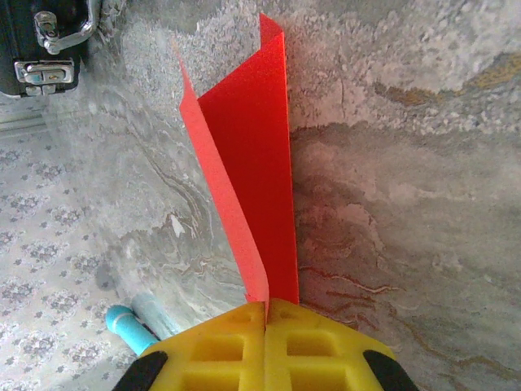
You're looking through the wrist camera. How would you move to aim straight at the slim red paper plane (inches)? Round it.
left by 0 inches and up by 2 inches
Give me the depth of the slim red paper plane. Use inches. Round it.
5 inches
